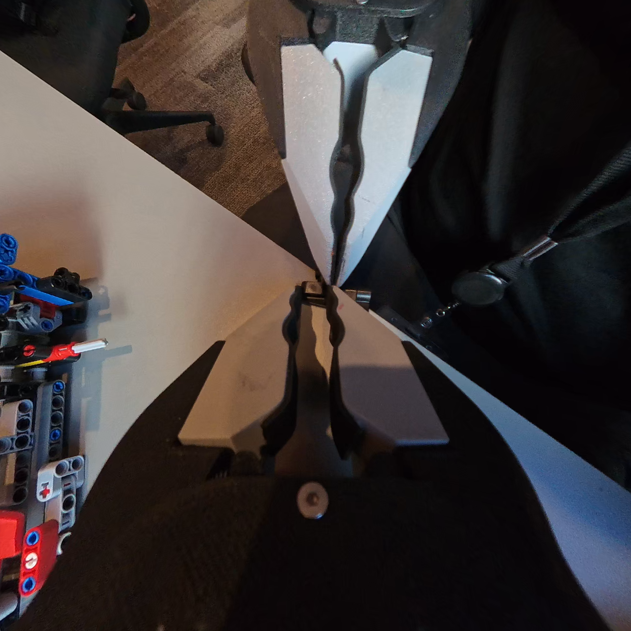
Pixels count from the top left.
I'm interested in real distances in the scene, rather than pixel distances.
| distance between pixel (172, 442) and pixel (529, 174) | 0.218 meters. |
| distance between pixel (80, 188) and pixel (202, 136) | 1.117 meters. |
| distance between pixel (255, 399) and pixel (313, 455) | 0.079 meters. |
